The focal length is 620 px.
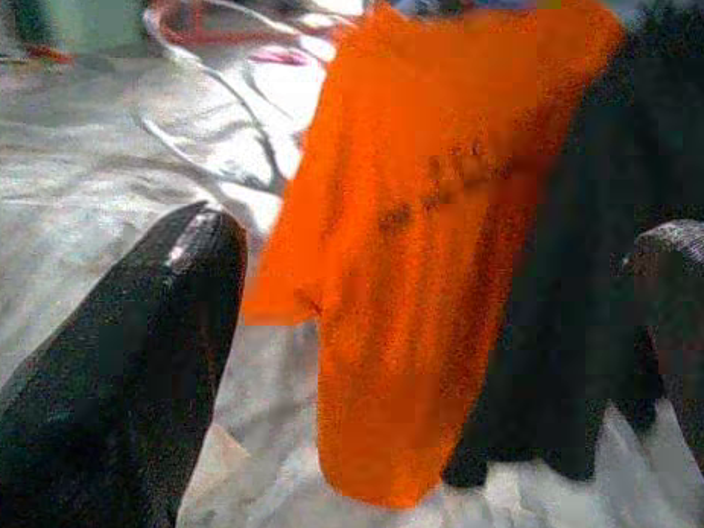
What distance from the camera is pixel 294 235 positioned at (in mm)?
496

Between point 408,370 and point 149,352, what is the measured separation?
52.9 centimetres

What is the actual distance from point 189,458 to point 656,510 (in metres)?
1.031

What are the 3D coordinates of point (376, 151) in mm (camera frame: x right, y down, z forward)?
(19, -87, 469)

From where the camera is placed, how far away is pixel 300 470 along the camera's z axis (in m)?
0.943

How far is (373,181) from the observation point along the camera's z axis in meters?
0.477

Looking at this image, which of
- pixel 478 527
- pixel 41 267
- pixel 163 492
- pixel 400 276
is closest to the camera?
pixel 163 492

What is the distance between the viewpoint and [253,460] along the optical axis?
95.0cm

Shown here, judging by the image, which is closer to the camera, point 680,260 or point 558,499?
point 680,260

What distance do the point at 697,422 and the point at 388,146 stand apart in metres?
0.402

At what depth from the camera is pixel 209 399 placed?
89mm

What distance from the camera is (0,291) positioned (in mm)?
1153

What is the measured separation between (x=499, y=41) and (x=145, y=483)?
0.484 meters

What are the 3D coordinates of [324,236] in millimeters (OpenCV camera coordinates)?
(-21, -22, 493)

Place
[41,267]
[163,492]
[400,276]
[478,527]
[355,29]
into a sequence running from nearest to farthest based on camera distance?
[163,492] < [355,29] < [400,276] < [478,527] < [41,267]

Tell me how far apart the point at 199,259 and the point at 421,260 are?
0.446 metres

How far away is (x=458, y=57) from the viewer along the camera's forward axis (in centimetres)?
46.9

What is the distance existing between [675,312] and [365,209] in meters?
0.401

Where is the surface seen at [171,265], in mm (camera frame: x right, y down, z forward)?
(-22, 0, 78)

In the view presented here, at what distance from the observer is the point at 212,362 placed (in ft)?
0.287

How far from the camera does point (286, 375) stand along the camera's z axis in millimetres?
1073

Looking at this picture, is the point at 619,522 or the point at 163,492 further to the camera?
the point at 619,522

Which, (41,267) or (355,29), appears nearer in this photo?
(355,29)
